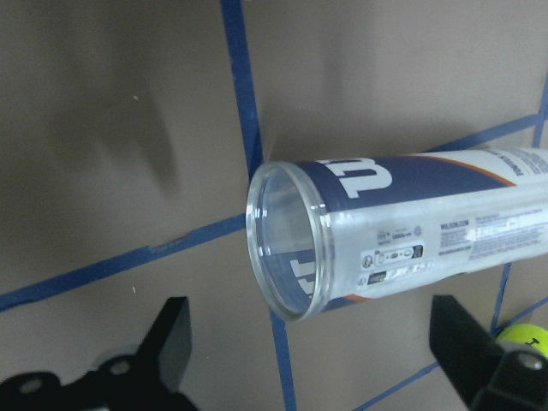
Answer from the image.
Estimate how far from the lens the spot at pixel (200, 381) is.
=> approximately 26.6 centimeters
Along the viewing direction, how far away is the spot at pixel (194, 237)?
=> approximately 21.9 centimeters
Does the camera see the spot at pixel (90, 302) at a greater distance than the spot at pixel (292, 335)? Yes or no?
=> no
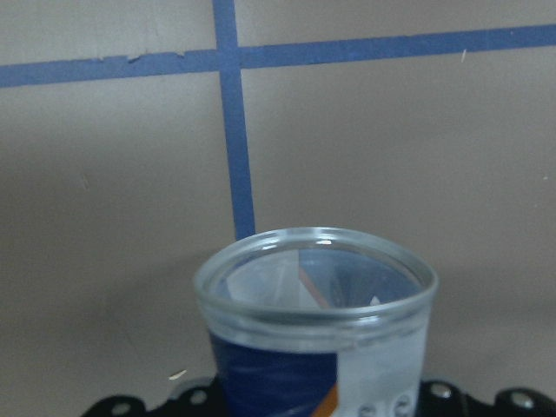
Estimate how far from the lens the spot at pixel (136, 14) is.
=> approximately 18.1 centimeters
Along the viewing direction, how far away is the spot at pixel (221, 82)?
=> approximately 18.4 centimeters
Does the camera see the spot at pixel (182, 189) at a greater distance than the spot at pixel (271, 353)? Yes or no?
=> yes
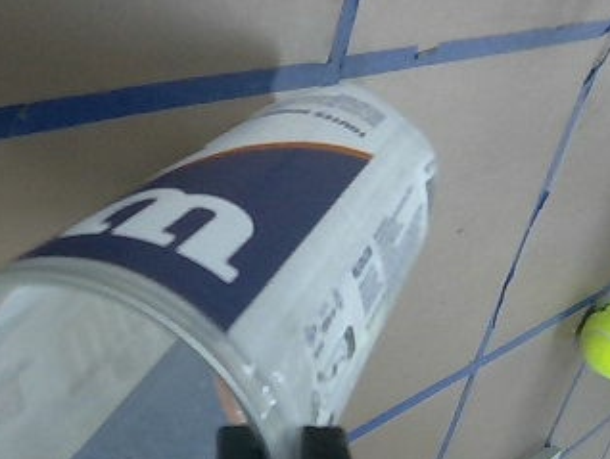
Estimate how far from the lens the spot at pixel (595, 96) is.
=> approximately 56.4 centimeters
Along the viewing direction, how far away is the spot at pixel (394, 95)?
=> approximately 39.4 centimeters
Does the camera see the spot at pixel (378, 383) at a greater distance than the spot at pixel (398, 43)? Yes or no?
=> yes
